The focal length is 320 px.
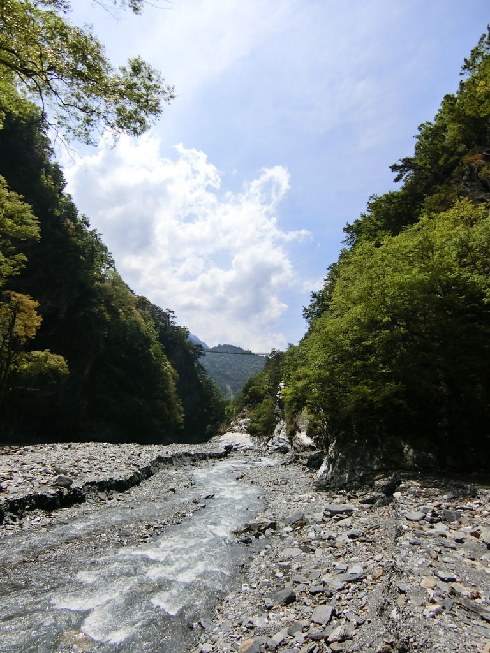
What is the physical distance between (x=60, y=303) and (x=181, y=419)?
104 ft

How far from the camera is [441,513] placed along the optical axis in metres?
7.77

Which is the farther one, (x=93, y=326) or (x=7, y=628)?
(x=93, y=326)

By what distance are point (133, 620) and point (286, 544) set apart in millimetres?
4184

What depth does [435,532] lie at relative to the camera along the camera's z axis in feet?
22.2

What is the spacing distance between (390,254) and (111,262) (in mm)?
63671

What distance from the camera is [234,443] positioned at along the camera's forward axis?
61719 mm

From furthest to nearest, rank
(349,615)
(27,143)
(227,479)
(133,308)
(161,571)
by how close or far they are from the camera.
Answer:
1. (133,308)
2. (27,143)
3. (227,479)
4. (161,571)
5. (349,615)

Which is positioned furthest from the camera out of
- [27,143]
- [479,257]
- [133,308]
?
[133,308]

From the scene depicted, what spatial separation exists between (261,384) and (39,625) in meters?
75.7

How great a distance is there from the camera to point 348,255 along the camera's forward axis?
107 feet

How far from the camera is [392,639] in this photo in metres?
3.57

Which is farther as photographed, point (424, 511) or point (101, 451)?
point (101, 451)

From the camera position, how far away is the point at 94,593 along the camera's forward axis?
20.1ft

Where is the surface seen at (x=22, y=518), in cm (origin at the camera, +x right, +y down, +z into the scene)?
(-646, 557, 934)

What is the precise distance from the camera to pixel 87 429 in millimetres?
45000

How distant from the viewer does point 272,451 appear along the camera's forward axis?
138ft

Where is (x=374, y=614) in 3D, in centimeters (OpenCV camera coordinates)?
(170, 380, 425)

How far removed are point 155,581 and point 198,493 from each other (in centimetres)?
872

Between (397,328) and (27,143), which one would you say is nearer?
(397,328)

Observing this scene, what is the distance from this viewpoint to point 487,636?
3.38 metres

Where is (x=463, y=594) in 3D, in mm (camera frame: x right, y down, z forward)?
(2887, 3536, 4258)

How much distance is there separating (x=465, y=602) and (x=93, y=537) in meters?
8.63
